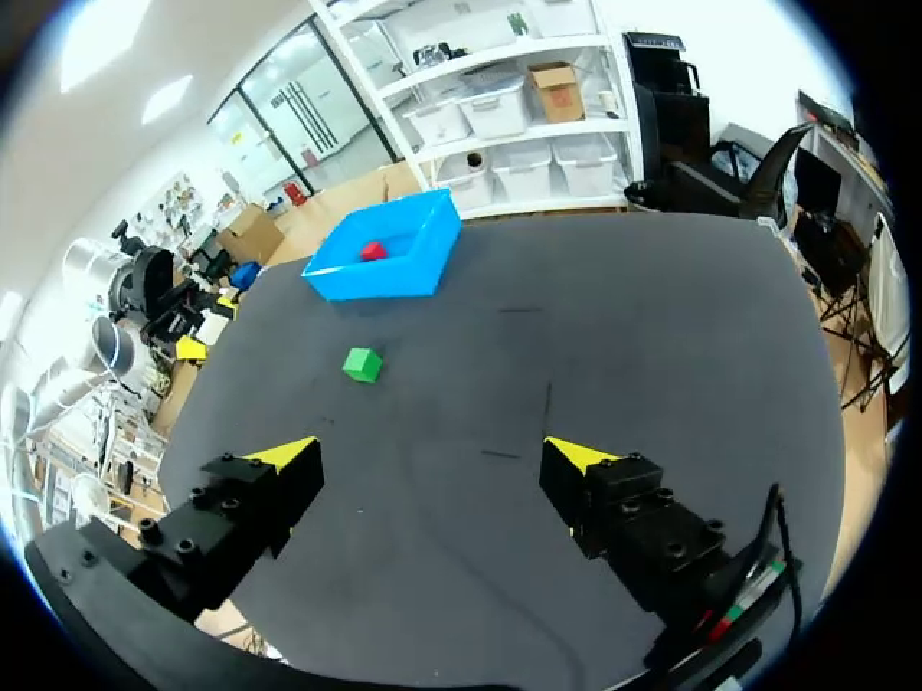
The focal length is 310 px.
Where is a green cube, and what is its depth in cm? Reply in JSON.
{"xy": [362, 364], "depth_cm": 33.9}
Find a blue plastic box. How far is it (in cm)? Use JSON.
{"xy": [392, 281], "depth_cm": 39.9}
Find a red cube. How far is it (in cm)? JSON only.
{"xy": [372, 252], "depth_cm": 47.5}
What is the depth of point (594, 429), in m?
0.225
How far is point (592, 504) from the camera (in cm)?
6.9
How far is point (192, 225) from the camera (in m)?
3.143
